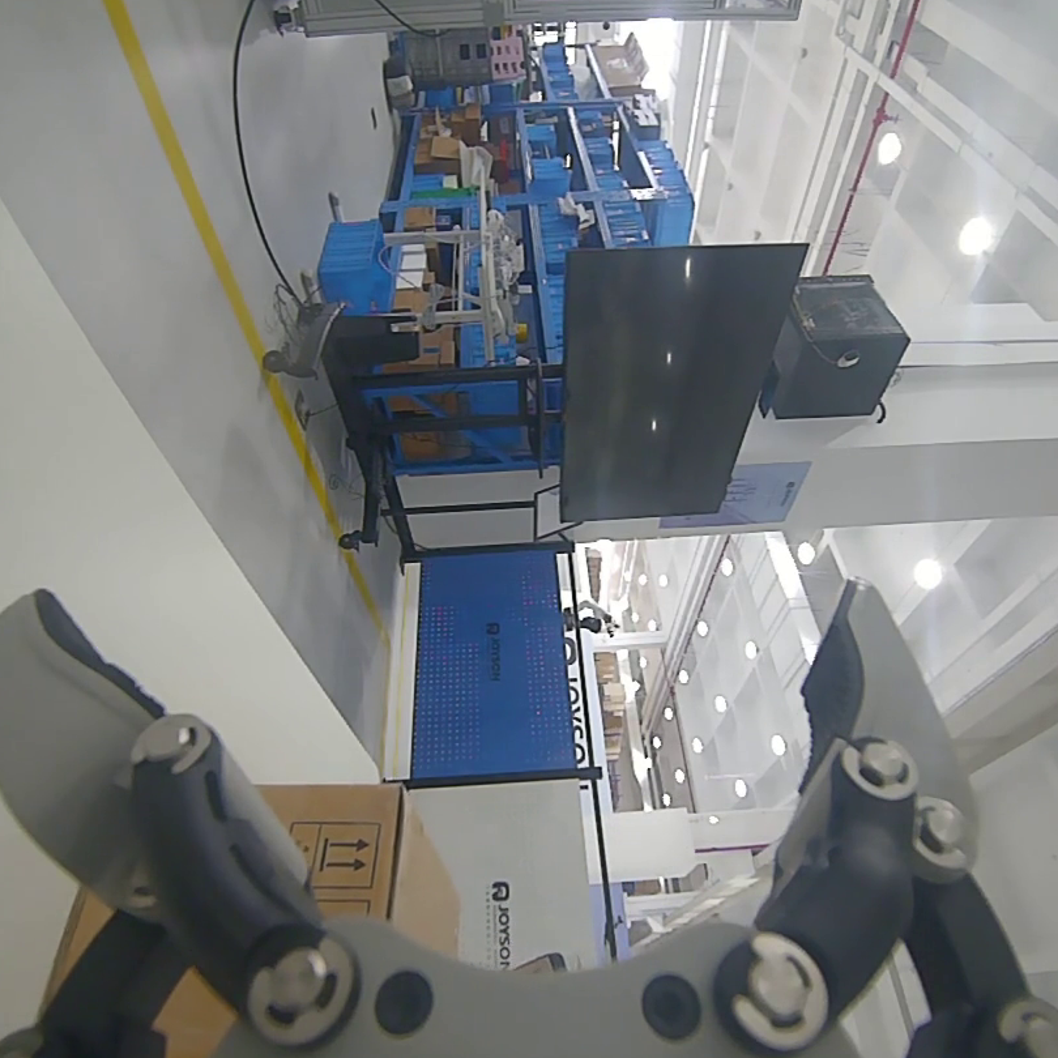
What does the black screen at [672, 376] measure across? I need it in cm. 78.4 cm
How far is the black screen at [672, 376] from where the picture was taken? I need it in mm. 2409 mm
